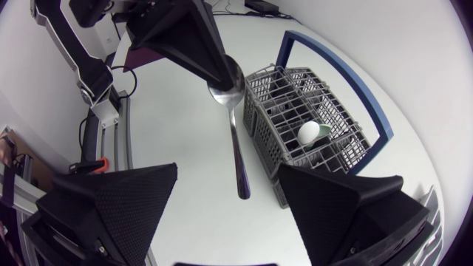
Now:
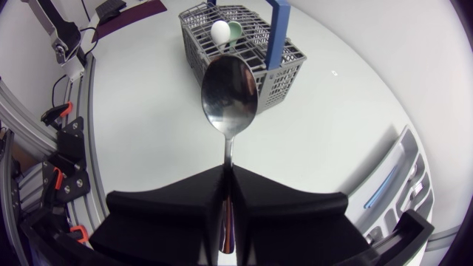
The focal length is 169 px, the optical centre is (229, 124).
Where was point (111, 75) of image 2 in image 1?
[153, 127]
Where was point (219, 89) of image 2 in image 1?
moved
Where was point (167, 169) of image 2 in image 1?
[229, 250]
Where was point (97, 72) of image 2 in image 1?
[133, 118]
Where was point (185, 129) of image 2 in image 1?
[248, 212]
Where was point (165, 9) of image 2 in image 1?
hidden
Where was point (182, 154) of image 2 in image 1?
[245, 237]
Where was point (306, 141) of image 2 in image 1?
hidden
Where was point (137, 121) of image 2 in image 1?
[193, 197]
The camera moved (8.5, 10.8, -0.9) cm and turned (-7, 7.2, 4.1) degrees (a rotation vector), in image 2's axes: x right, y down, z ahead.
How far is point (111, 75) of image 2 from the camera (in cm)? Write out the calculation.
Match in image 1: (153, 127)
Lens distortion: too large to triangulate
Estimated depth ≈ 35.1 cm
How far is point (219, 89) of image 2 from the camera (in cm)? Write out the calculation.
Match in image 1: it moved, so can't triangulate
Estimated depth ≈ 9.3 cm
